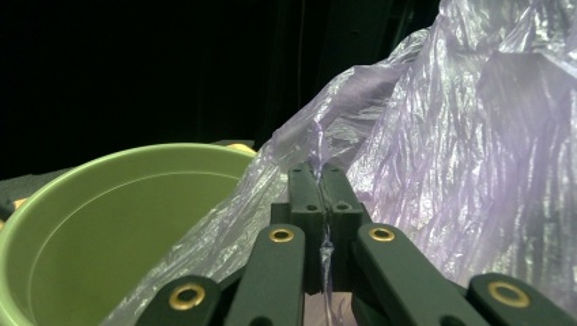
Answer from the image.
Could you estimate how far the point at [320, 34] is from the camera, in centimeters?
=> Roughly 154.7 centimeters.
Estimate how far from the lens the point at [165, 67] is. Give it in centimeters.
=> The point at [165, 67] sits about 133.3 centimeters away.
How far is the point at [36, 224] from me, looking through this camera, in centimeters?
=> Looks like 20.4 centimeters.
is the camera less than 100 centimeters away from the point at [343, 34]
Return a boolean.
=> False
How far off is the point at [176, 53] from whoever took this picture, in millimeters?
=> 1331 millimeters, roughly.
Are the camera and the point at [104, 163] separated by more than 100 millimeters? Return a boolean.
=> True
